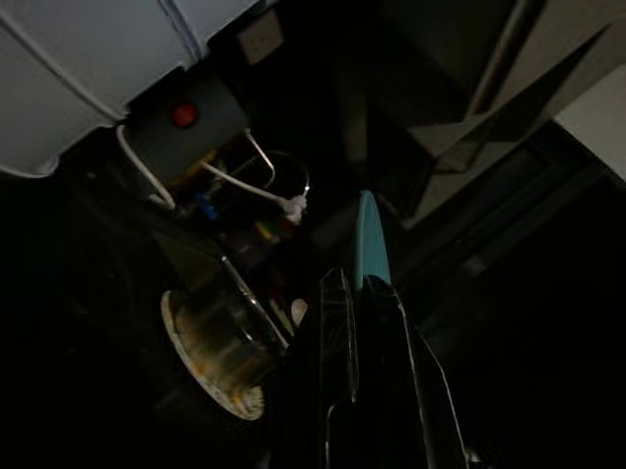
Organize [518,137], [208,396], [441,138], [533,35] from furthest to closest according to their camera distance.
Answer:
[518,137], [441,138], [533,35], [208,396]

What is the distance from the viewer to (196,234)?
0.883m

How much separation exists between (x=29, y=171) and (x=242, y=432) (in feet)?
1.099

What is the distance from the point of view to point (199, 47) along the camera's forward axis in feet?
1.212

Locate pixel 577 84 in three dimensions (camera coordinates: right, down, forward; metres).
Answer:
(0.628, -0.349, 0.956)

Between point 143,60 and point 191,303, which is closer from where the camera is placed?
point 143,60

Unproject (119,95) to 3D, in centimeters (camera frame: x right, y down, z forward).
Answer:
(-17.4, -11.9, 35.2)

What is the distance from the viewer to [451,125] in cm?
77.2

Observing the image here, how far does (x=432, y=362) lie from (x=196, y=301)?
1.470ft

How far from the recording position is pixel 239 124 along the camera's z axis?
693 millimetres

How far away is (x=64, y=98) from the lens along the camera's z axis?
319 millimetres

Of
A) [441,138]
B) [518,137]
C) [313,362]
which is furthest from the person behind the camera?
[518,137]

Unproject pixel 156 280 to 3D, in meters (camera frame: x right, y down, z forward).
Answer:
(-0.206, 0.066, 0.515)

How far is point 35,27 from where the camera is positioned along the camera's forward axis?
276 mm

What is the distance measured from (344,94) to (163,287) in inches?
23.56

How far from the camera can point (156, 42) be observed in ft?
1.105

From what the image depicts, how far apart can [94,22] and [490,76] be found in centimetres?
56.0

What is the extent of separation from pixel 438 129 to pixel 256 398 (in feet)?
1.941

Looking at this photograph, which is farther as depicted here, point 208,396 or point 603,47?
point 603,47

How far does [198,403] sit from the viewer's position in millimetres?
403

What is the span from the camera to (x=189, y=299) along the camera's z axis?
49.7 cm

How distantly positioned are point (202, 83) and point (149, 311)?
0.391 meters

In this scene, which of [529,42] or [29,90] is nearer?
[29,90]
